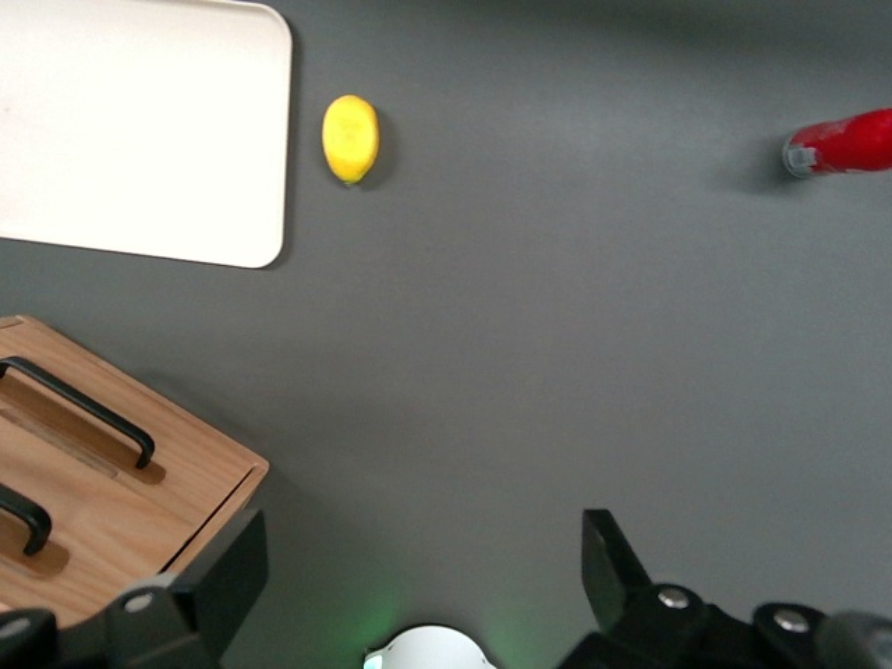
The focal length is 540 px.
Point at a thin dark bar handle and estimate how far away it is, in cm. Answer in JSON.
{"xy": [35, 516], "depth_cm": 38.0}
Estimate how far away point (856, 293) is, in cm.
60.1
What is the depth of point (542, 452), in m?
0.657
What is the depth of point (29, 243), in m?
0.611
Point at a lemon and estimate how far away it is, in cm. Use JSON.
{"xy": [351, 119], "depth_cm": 53.4}
